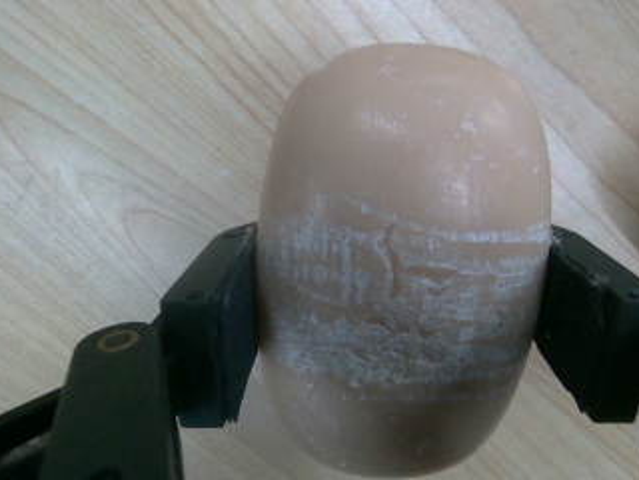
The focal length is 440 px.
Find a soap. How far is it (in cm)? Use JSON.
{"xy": [406, 225], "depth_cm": 6.7}
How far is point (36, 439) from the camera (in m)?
0.060
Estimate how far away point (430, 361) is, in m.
0.074
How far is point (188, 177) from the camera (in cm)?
12.1
